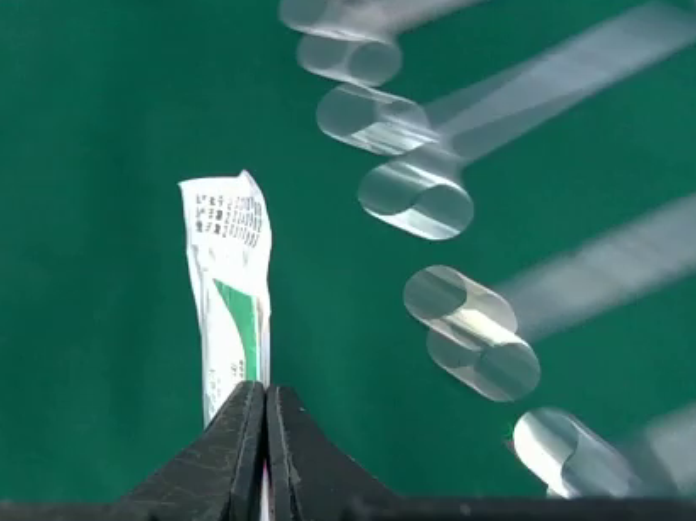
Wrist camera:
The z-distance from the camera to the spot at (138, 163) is 12.9 inches.
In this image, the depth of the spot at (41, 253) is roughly 12.7 inches.
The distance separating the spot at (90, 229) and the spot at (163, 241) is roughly 1.6 inches.
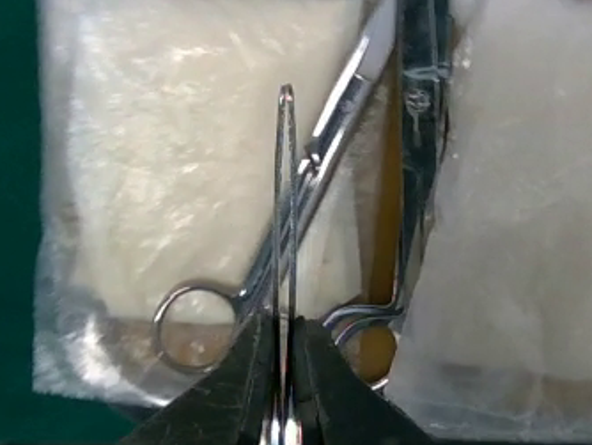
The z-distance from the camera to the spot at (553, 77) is 6.4 inches.
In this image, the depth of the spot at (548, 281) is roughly 6.6 inches.
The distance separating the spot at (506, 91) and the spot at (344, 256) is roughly 2.4 inches.
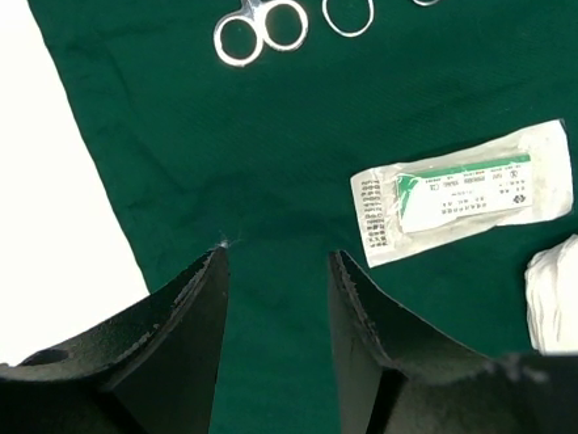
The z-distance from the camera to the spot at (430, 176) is 11.8 inches.
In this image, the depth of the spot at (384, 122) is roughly 11.5 inches.
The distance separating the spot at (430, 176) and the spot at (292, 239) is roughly 3.5 inches.
